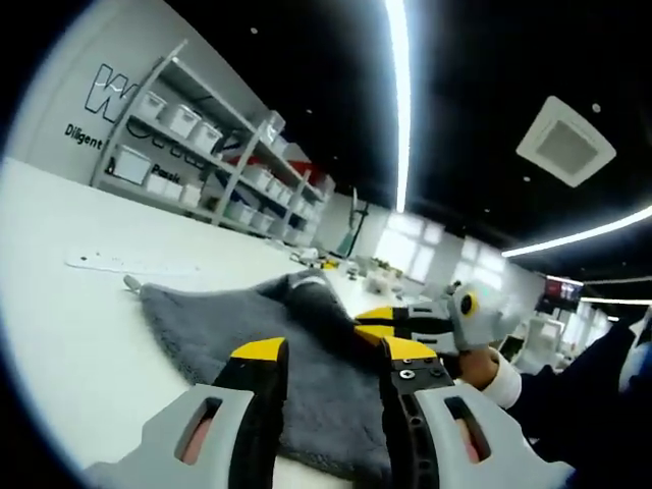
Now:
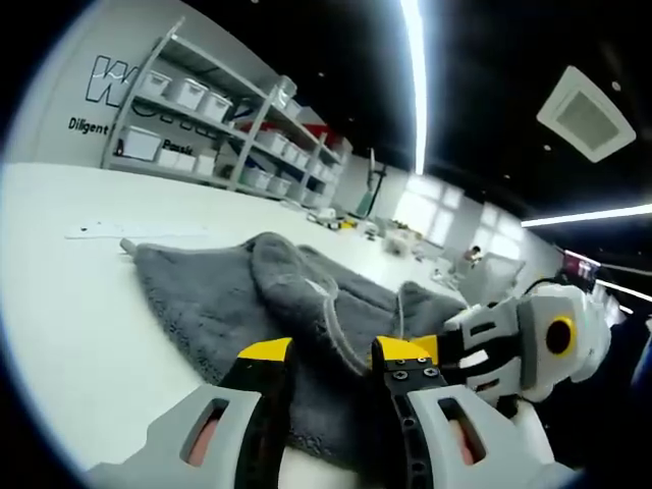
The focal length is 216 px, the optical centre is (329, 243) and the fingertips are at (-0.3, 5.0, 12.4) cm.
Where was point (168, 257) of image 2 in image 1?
[173, 299]
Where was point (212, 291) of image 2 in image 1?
[219, 335]
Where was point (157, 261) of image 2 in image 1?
[164, 302]
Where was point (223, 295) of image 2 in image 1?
[229, 339]
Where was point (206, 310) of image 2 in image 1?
[216, 352]
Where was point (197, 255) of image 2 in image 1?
[199, 298]
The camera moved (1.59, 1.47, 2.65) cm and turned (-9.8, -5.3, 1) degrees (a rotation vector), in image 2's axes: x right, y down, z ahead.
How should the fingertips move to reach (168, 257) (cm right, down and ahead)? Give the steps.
Same point in image 1: (173, 299)
Lens distortion: significant, but it mostly cancels in the depth
Without the rotation = (173, 299) rotated by (9.8, 5.3, -1) degrees = (206, 261)
Parallax in x = 206 − 168 = 38 px
Pixels from centre = 206 − 329 = -123 px
Depth = (focal length × move right − pixels from centre × move ahead) / parallax = (216 × 1.59 − (-123) × 2.65) / 38 = (343.44 − (-325.95)) / 38 = 669.39 / 38 = 17.6 cm
Right of the camera ≈ -16.5 cm
Down from the camera ≈ 1.4 cm
Offset = (right, down, depth) − fingertips = (-16.5, 1.4, 17.6) − (-0.3, 5.0, 12.4) = (-16.2, -3.6, 5.2) cm
Between the fingers? no
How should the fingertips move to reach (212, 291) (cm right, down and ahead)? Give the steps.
Same point in image 1: (219, 335)
Lens distortion: too large to triangulate
Depth by eye ≈ 17.3 cm
Right of the camera ≈ -10.7 cm
Down from the camera ≈ 4.4 cm
Offset = (right, down, depth) − fingertips = (-10.7, 4.4, 17.3) − (-0.3, 5.0, 12.4) = (-10.4, -0.6, 4.9) cm
Between the fingers? no
